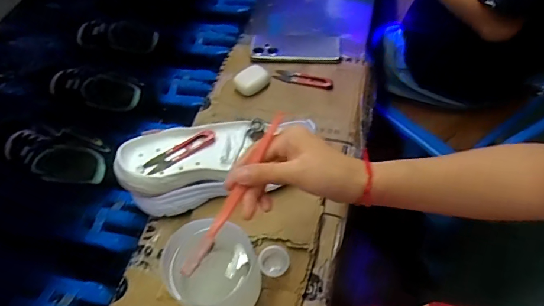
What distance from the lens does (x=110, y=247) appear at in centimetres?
57.1

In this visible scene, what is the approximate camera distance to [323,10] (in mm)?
839

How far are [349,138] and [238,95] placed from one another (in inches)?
7.77

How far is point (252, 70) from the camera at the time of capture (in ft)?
2.203

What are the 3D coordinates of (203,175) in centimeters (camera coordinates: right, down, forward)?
(-8.5, 2.8, 50.9)

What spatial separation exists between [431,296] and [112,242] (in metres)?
0.997

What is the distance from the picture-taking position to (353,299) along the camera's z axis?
1216mm

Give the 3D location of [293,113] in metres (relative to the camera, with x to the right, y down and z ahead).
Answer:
(0.035, -0.064, 0.648)

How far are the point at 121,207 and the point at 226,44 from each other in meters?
0.400

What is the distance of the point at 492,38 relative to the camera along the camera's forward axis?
0.659 m

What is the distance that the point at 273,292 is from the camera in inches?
18.41

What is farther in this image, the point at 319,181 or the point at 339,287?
the point at 339,287

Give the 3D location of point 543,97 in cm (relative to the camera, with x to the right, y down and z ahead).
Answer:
(62.8, -12.8, 92.1)

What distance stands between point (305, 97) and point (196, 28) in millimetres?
337

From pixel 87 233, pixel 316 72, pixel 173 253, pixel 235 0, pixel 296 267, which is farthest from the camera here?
pixel 235 0

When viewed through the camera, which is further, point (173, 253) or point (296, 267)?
point (296, 267)

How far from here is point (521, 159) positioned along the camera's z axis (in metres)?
0.370

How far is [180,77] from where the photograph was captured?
0.784 m

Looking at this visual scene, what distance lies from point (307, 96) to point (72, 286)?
43.8 centimetres

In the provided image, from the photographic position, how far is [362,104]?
653 mm

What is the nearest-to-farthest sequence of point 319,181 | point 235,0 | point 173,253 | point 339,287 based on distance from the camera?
point 319,181 → point 173,253 → point 235,0 → point 339,287

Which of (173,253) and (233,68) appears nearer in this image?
(173,253)

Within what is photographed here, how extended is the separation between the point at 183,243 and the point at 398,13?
107.8 cm
